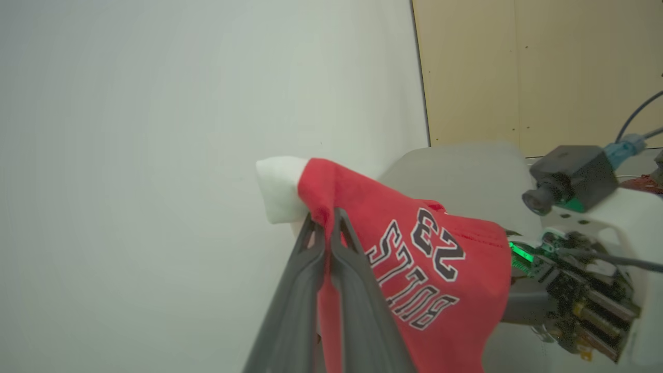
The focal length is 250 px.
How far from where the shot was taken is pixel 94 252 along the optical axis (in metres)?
0.36

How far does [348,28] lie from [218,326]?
3.405 feet

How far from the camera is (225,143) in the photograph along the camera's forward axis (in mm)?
542

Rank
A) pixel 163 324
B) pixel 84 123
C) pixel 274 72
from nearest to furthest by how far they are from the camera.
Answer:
pixel 84 123, pixel 163 324, pixel 274 72

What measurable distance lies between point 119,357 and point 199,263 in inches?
7.13

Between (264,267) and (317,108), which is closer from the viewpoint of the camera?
(264,267)

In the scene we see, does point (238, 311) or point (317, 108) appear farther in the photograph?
point (317, 108)

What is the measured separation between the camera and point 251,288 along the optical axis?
23.06 inches

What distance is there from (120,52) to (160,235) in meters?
0.31

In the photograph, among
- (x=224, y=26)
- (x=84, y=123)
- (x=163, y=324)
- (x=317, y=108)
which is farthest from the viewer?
(x=317, y=108)

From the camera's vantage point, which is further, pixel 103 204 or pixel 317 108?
pixel 317 108

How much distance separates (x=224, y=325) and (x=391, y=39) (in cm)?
129.5

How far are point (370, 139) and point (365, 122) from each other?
0.249 feet

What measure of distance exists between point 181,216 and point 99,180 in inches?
5.50

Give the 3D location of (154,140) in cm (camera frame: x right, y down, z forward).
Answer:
(-31.0, -6.9, 43.1)

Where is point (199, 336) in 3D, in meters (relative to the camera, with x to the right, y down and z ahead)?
(-0.262, 0.309, 0.482)

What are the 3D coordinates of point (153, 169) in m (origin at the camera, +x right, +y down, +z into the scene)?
(-0.310, -0.018, 0.429)

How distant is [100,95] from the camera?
366 millimetres

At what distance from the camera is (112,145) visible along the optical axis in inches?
14.96

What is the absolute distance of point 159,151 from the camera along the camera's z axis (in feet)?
1.43

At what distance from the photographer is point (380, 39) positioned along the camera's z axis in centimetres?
116.0

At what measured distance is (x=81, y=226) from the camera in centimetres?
34.7

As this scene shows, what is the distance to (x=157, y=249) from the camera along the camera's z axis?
43.0 centimetres
